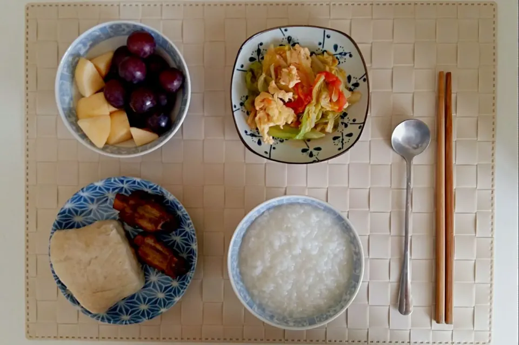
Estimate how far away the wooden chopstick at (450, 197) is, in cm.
44.4
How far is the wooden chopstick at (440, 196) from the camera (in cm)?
44.3
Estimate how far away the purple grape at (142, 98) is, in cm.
41.3
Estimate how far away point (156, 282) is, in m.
0.440
